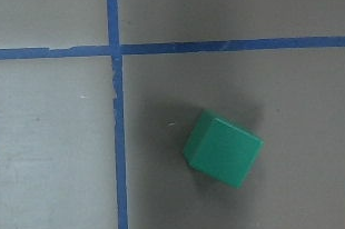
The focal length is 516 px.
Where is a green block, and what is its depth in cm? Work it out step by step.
Location: (223, 147)
Opposite edges: (208, 176), (234, 123)
Size in the image = sqrt((234 - 208)^2 + (176 - 123)^2) = 59 px
Real size: about 5.2 cm
Distance from the camera = focal length * real size / size in the image = 516 * 5.2 / 59 = 45.5 cm
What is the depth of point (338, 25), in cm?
48.0
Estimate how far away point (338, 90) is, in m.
0.489
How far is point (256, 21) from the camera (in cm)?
48.1
